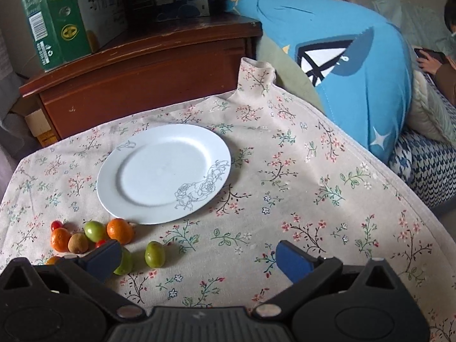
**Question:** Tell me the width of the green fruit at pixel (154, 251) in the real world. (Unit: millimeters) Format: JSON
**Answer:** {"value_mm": 22}

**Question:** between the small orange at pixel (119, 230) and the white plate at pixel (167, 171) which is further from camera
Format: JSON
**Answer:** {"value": "white plate"}

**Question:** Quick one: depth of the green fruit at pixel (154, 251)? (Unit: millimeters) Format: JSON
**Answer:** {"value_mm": 242}

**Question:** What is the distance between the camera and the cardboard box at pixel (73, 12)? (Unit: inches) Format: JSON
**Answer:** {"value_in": 10.9}

